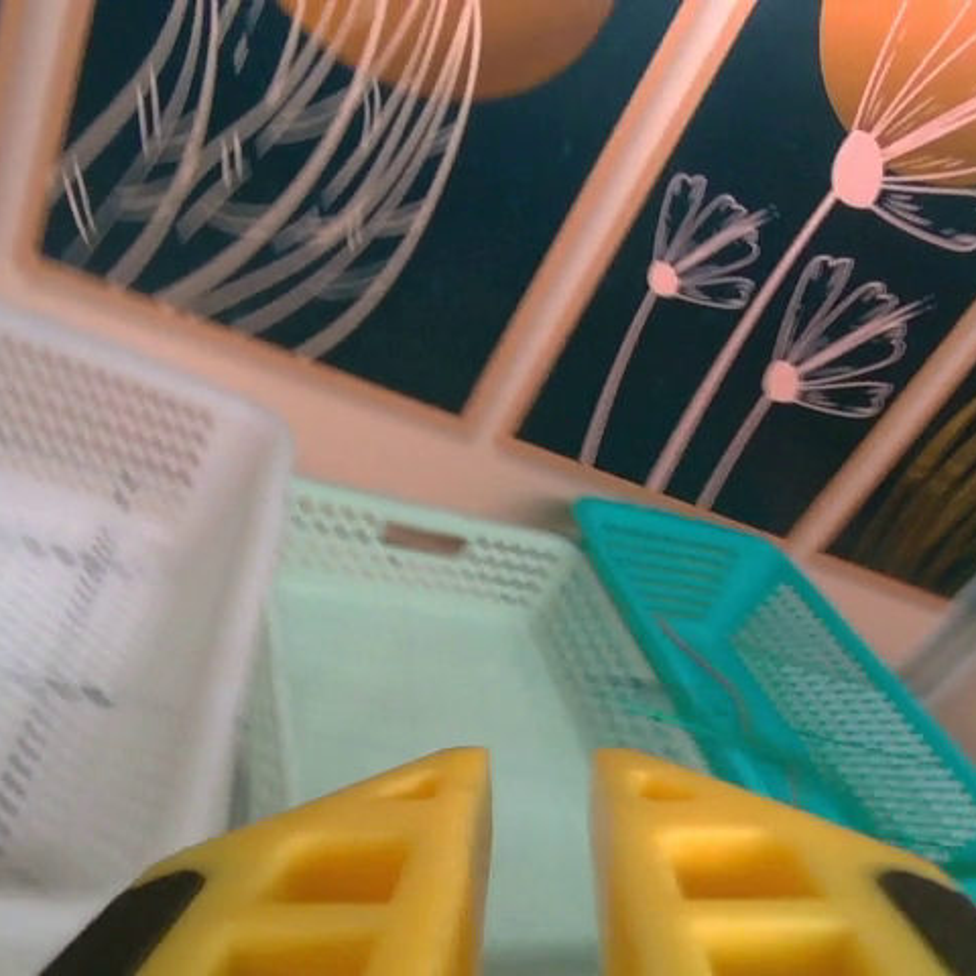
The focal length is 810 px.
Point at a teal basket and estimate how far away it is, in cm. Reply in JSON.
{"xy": [787, 702], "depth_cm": 70.5}
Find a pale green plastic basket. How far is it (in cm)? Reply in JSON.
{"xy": [425, 629], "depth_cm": 58.0}
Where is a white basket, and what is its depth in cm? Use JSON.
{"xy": [82, 499], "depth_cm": 49.9}
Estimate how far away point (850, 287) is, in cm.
63.7
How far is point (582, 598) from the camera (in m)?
0.601
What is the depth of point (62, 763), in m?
0.371
